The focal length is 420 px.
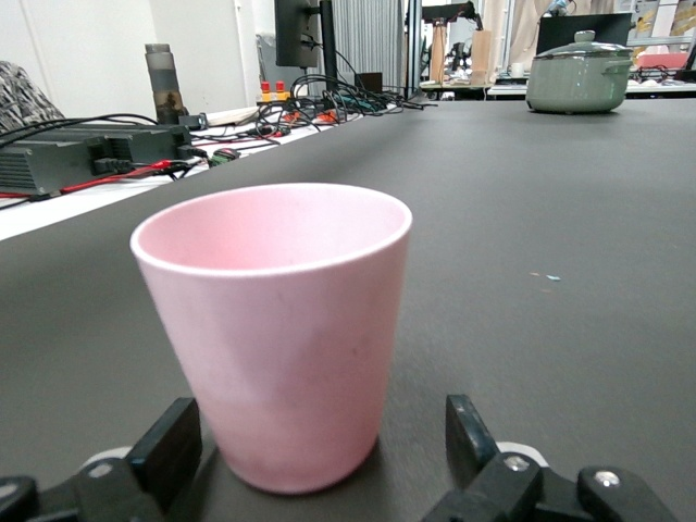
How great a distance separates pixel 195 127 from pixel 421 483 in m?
1.145

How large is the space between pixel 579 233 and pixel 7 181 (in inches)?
24.55

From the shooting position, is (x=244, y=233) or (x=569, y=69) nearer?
(x=244, y=233)

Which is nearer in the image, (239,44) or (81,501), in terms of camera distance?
(81,501)

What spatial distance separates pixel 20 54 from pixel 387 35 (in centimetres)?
193.9

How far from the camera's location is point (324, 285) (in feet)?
0.295

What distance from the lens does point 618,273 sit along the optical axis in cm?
25.6

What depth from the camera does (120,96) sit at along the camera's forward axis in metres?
2.346

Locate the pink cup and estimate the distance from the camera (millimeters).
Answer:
(277,332), 94 millimeters

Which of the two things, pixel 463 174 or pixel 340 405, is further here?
pixel 463 174

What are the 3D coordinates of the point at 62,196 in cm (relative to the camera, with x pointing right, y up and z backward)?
(-35.9, 8.6, -51.9)

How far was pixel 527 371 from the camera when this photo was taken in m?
0.177

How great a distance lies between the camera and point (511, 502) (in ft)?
0.296

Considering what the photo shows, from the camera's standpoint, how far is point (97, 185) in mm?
557

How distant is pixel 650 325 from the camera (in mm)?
204

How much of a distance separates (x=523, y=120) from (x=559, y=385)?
3.221 feet

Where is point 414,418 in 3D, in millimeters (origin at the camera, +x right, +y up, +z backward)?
(23, -56, -156)

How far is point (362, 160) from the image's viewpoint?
62.2 centimetres
